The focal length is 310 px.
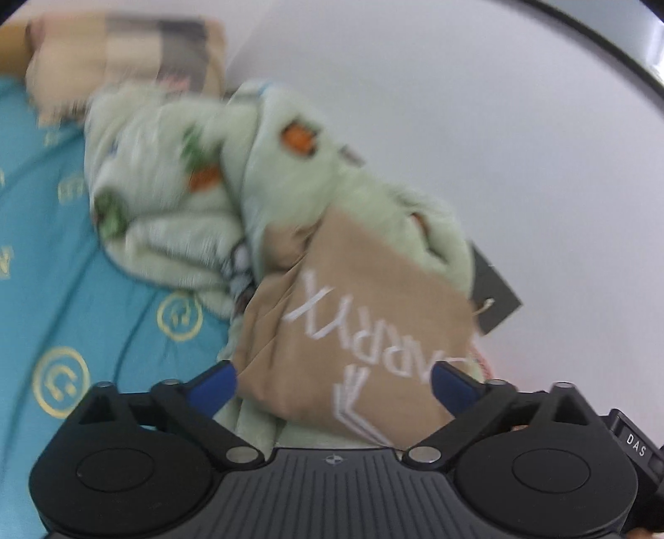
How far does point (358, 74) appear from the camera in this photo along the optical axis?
59.4cm

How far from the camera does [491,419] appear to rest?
68 millimetres

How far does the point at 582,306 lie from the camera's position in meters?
0.352

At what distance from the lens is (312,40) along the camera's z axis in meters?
0.675

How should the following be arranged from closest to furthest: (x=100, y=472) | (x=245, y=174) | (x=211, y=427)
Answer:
(x=100, y=472), (x=211, y=427), (x=245, y=174)

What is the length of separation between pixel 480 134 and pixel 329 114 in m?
0.344

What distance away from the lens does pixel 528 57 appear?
370mm

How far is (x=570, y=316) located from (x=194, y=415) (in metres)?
0.495

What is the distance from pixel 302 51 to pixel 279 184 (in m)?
0.663

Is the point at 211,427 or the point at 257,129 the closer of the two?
the point at 211,427

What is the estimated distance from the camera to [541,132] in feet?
1.254

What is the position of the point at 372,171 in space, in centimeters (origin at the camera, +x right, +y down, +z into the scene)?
(7.8, -19.2, 58.1)

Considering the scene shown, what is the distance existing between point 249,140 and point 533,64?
499 millimetres

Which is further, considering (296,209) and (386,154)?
(386,154)

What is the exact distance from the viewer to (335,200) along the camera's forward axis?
328 millimetres

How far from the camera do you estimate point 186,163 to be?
0.958ft

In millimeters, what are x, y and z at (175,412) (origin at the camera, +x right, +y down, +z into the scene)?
(-44, 39, 72)

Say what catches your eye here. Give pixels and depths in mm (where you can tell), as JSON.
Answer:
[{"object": "tan garment", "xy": [365, 329]}, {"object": "teal bedspread", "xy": [74, 316], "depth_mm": 277}]
